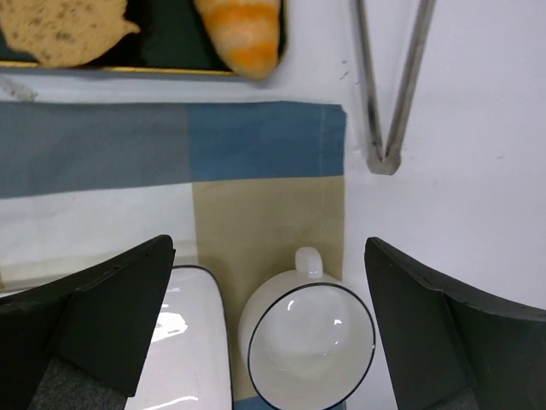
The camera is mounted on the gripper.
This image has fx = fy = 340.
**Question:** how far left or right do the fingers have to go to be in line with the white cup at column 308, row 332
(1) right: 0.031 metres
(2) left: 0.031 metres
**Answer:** (1) right: 0.031 metres

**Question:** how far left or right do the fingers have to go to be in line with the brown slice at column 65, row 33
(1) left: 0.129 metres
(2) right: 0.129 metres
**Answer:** (1) left: 0.129 metres

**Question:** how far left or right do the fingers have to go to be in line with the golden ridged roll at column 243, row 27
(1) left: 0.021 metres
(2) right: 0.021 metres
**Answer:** (1) left: 0.021 metres

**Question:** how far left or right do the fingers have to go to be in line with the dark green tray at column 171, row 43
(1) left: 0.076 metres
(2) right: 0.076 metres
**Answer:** (1) left: 0.076 metres

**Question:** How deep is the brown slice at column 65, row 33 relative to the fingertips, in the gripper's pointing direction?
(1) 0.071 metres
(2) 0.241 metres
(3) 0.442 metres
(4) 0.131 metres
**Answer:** (4) 0.131 metres

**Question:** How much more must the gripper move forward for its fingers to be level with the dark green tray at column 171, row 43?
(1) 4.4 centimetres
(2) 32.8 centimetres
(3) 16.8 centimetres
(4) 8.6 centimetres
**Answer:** (3) 16.8 centimetres

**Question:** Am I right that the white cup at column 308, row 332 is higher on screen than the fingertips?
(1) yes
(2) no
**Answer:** (2) no

